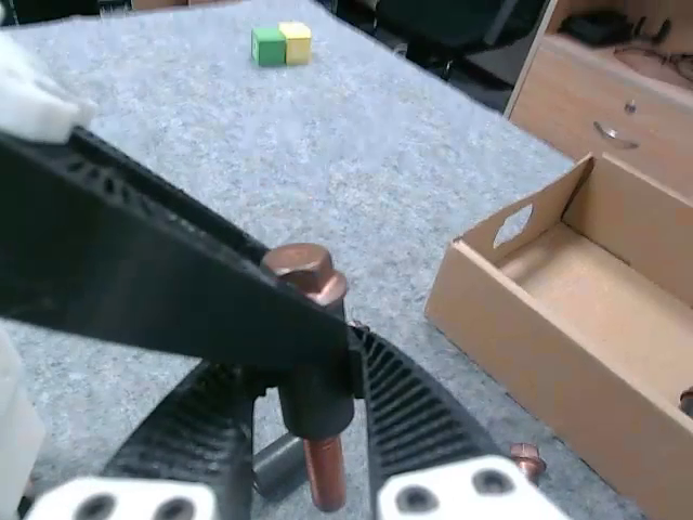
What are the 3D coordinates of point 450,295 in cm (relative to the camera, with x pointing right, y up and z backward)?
(6.6, -2.4, -29.0)

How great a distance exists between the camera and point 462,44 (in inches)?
55.61

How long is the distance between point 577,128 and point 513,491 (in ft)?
3.562

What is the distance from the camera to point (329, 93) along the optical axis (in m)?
0.521

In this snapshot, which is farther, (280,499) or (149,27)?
(149,27)

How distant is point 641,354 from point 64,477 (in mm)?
333

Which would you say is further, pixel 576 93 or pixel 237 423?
pixel 576 93

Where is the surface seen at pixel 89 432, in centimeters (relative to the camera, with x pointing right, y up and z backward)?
(-12.0, -8.6, -23.7)

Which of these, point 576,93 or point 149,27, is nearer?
point 149,27

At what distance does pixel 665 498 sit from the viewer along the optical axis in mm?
229

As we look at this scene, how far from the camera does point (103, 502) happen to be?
74 millimetres

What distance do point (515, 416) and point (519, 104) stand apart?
96.9 centimetres

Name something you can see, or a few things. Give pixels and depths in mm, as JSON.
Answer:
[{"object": "wooden drawer cabinet", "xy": [606, 108], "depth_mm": 958}, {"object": "copper bolt", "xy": [304, 273], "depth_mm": 112}, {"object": "black sleeve", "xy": [316, 397], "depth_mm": 122}]

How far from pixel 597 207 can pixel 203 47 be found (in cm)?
44.8

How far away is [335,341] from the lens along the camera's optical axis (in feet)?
0.383

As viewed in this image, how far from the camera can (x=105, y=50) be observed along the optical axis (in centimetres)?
52.7

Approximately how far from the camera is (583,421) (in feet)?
0.821

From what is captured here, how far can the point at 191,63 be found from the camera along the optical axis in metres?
0.531
